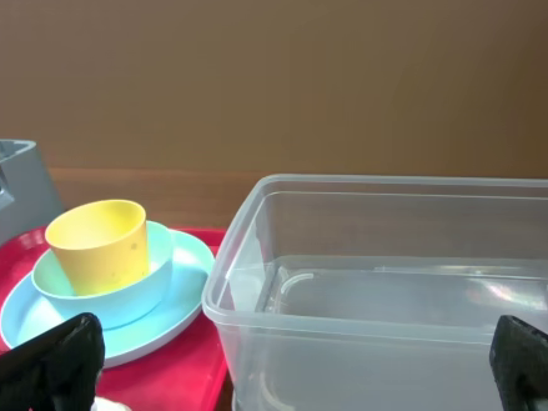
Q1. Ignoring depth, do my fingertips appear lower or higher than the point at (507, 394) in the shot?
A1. Higher.

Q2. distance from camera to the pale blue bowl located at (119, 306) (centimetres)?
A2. Around 31.6 centimetres.

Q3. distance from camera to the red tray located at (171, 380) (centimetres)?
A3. Around 29.9 centimetres.

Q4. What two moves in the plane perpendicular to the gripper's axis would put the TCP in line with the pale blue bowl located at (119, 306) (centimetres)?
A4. Left by 14.1 centimetres, then down by 14.7 centimetres.

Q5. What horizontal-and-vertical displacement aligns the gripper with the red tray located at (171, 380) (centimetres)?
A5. Left by 9.4 centimetres, then down by 18.5 centimetres.

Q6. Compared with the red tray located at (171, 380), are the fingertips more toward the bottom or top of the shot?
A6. Top.

